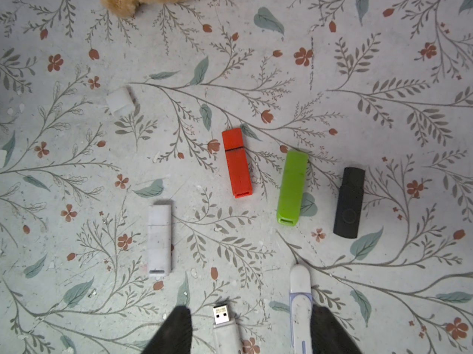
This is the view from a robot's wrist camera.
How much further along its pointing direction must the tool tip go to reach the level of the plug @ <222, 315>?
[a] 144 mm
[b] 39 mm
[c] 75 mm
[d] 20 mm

c

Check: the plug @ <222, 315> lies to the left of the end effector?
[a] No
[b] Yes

b

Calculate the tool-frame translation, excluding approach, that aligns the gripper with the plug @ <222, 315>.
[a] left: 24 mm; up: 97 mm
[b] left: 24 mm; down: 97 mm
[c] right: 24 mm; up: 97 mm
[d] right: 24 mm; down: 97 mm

b

